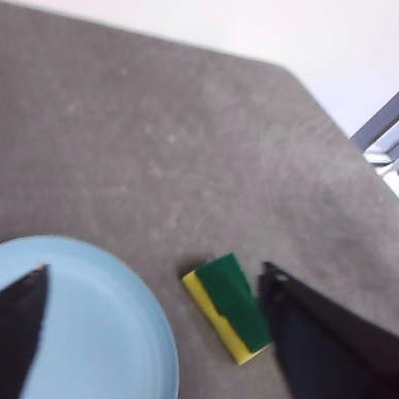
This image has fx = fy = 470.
**Question:** What translation, sideways and vertical only, points the jaws at the sponge at (230, 306)? [mm] No need to be exact.
**Answer:** right: 77, down: 218

**Question:** Before approaching the plate at (87, 341), how far must I move horizontally and vertically to be lined up? [mm] No need to be exact.
**Answer:** left: 57, down: 194

**Question:** Is the sponge at (230, 306) still farther away than 400 mm along the line the tool tip is pointing?
**Answer:** No.

